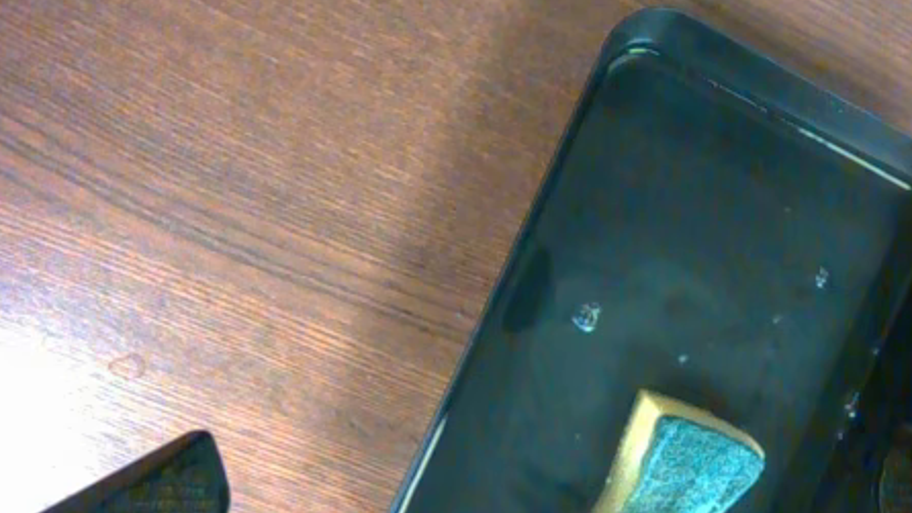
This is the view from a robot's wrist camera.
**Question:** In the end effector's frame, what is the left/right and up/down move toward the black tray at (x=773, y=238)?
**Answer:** Right 3.9 inches; down 2.5 inches.

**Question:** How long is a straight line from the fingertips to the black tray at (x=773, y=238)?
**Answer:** Roughly 9.0 inches.

